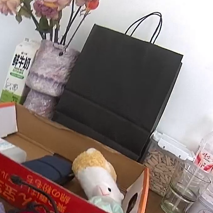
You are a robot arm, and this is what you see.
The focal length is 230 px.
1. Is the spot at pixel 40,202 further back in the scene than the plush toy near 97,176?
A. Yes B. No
B
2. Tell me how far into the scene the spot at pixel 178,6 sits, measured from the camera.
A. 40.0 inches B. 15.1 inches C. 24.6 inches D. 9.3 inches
C
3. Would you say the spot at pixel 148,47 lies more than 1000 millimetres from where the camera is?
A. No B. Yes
A
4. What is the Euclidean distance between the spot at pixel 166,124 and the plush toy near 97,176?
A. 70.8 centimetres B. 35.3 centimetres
B
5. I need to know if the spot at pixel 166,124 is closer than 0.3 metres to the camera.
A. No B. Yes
A
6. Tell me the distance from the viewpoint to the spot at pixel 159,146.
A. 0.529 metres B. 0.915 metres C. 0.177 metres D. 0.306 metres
A
